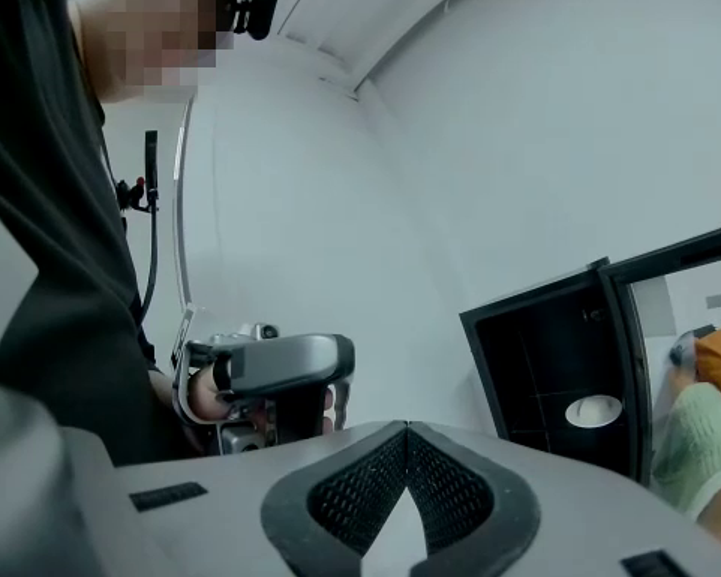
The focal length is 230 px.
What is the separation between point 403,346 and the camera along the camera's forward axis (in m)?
0.87

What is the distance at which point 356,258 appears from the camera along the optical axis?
91.5 centimetres

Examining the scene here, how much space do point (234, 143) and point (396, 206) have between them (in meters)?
0.80

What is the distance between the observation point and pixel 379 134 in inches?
55.77

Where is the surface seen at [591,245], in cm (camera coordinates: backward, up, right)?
(-59.7, 19.9, 86.7)

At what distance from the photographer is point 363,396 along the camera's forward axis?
0.70m

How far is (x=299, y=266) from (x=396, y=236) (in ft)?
1.74

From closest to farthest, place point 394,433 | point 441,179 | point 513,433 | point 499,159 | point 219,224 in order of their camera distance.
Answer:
1. point 394,433
2. point 513,433
3. point 219,224
4. point 499,159
5. point 441,179

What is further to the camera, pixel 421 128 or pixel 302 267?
pixel 421 128

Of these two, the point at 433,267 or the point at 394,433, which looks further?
the point at 433,267

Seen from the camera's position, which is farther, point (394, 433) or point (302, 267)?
point (302, 267)

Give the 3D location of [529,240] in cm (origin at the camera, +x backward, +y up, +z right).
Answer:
(-79.4, 22.5, 70.6)

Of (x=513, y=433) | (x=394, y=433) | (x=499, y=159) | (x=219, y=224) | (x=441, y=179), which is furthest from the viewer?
(x=441, y=179)

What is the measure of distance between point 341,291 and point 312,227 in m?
0.27

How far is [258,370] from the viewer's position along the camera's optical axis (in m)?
0.14

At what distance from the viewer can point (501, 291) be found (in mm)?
908

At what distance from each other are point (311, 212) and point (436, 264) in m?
0.69

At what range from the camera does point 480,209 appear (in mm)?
958

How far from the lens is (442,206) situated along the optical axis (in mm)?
1115

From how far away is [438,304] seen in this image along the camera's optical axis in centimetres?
106.2

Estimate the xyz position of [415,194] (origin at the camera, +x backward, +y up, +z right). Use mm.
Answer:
(-1242, 549, 302)

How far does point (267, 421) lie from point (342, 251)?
2.515 ft

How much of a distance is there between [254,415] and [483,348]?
547 millimetres
